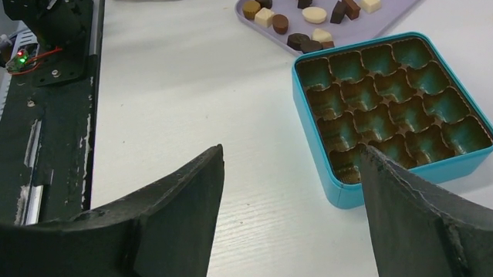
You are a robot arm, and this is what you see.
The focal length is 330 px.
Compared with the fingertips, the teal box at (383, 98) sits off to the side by 10.4 centimeters to the right.
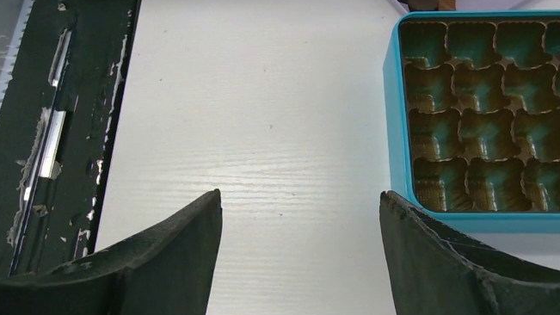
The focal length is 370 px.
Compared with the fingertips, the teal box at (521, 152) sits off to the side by 17.3 centimeters to the right.
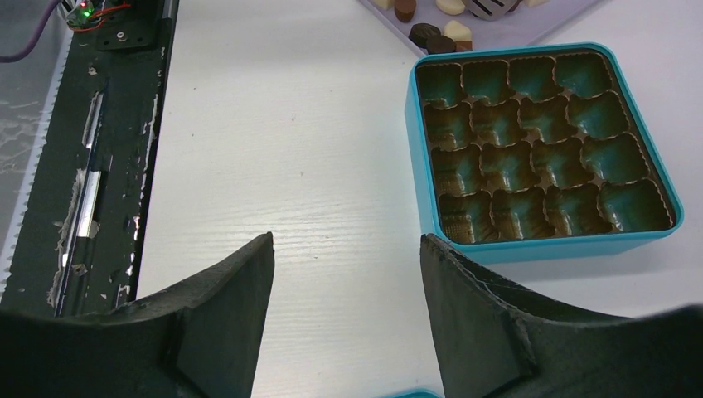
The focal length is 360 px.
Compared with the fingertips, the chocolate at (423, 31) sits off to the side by 8.2 centimeters to the right.
